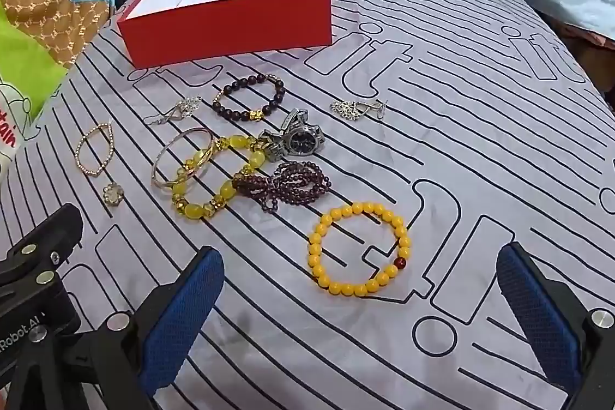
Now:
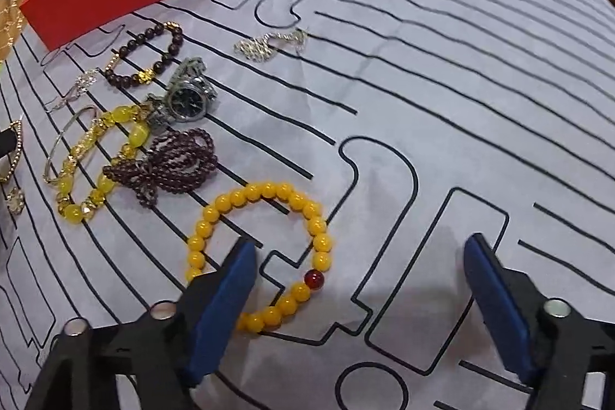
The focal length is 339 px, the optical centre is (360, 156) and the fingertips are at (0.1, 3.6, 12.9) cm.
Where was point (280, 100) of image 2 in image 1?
[369, 150]
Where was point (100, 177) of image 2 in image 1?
[222, 187]
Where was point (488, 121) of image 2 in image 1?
[504, 176]
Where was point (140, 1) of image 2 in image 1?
[235, 49]
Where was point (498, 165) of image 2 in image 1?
[509, 203]
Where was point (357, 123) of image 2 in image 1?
[423, 171]
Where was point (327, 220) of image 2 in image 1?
[406, 229]
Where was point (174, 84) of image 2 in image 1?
[289, 127]
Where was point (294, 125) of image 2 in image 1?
[381, 168]
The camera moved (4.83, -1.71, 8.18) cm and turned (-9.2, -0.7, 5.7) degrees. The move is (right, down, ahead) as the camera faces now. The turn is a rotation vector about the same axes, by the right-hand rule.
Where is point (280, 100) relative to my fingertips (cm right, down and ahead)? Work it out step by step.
In image 1: (369, 150)
Lens distortion: small
With the camera's turn undone = (369, 150) rotated by (9.2, 0.7, -5.7) degrees = (370, 94)
Disparity in x = 370 - 280 = 90 px
Pixels from centre = 370 - 360 = 10 px
Depth = (focal length × move right - pixels from centre × move ahead) / disparity = (339 × 4.83 - 10 × 8.18) / 90 = (1637.37 - 81.8) / 90 = 1555.57 / 90 = 17.3 cm
Right of the camera = (x - centre x) × depth / focal length = (280 - 360) × 17.3 / 339 = -4.1 cm
Down from the camera = (y - centre y) × depth / focal length = (100 - 156) × 17.3 / 339 = -2.9 cm
From the fingertips = (right, down, depth) - fingertips = (-4.1, -2.9, 17.3) - (0.1, 3.6, 12.9) = (-4.2, -6.5, 4.4) cm
Between the fingers? no
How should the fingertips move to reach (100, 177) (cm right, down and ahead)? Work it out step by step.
In image 1: (222, 187)
Lens distortion: too large to triangulate
Depth ≈ 14.3 cm
Right of the camera ≈ -14.1 cm
Down from the camera ≈ 1.1 cm
From the fingertips = (right, down, depth) - fingertips = (-14.1, 1.1, 14.3) - (0.1, 3.6, 12.9) = (-14.2, -2.5, 1.4) cm
Between the fingers? no
